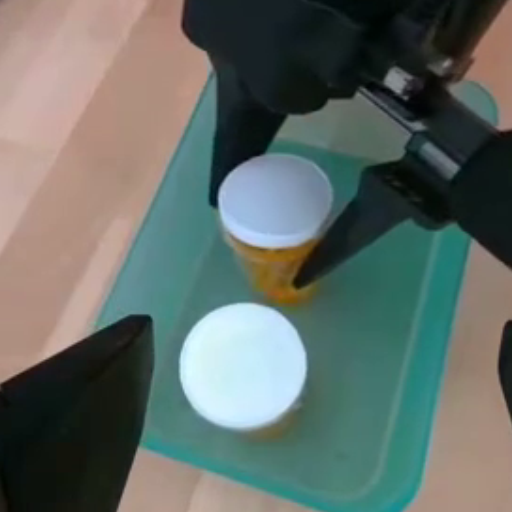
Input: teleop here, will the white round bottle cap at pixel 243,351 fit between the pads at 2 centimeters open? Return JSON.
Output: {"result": false}
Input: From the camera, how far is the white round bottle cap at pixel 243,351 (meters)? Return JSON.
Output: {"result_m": 0.218}
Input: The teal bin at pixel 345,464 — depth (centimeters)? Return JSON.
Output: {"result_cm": 26.4}
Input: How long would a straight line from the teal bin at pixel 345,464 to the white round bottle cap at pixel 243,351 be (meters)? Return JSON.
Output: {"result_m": 0.085}
